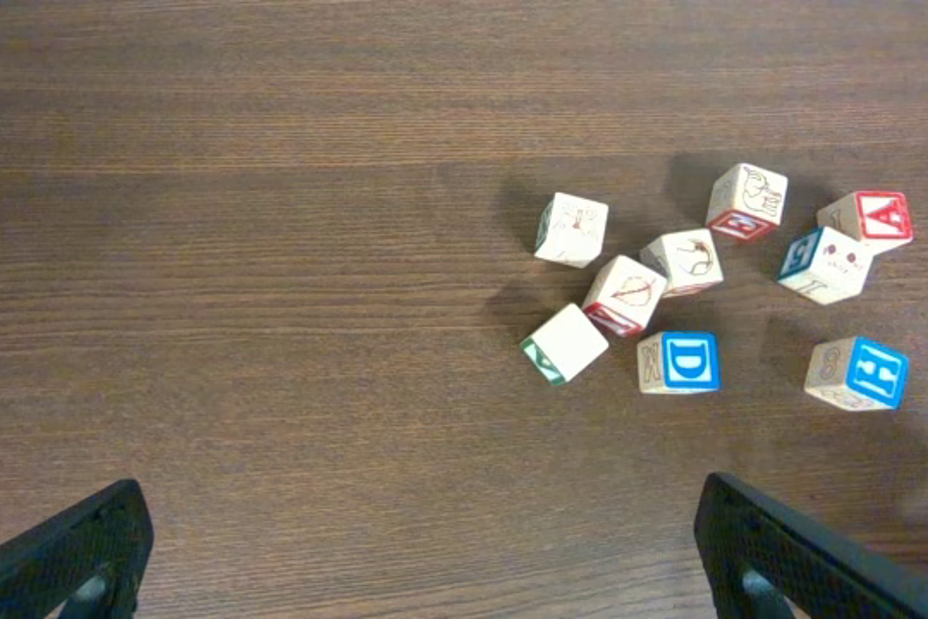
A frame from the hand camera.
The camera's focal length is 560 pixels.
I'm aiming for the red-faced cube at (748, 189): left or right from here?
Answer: right
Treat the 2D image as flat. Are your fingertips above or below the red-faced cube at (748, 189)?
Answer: below
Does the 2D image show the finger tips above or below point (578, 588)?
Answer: above
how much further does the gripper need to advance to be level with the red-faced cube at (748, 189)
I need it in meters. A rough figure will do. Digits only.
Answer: 0.24
